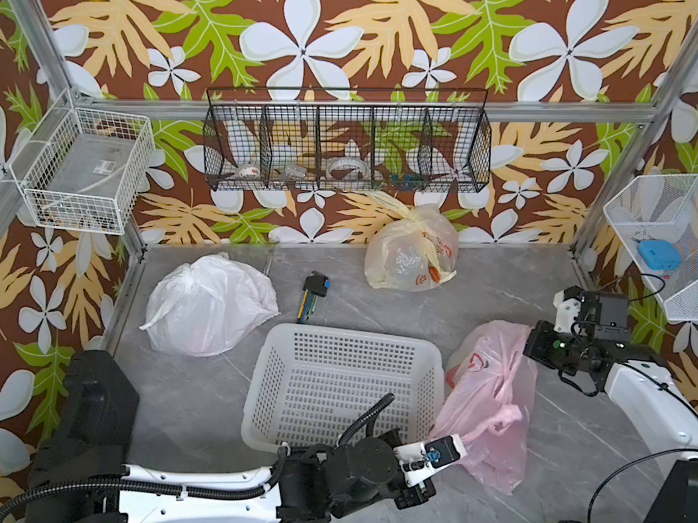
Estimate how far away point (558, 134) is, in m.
1.010
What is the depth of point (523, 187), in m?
1.129
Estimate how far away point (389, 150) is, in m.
1.006
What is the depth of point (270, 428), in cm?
89.4
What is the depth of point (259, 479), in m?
0.533
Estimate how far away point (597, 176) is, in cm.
109.5
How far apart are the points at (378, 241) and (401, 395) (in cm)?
35.8
